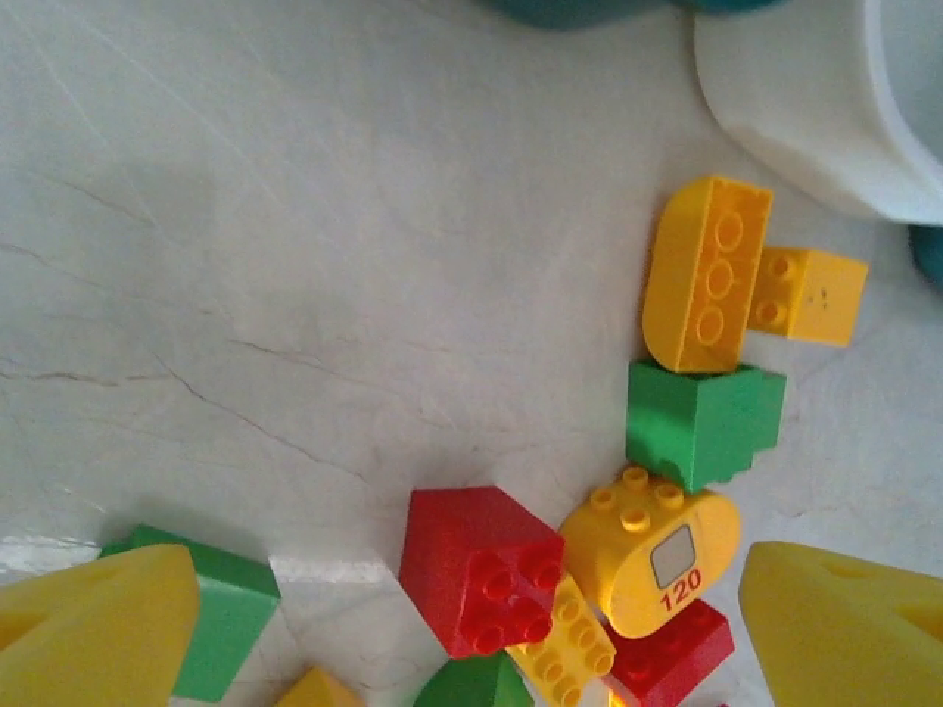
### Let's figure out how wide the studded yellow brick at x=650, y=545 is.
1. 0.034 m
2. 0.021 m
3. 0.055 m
3

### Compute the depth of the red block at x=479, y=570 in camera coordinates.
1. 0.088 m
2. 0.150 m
2

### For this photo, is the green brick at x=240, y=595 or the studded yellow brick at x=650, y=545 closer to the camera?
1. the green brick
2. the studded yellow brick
1

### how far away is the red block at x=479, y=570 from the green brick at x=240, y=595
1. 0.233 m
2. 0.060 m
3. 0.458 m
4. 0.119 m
2

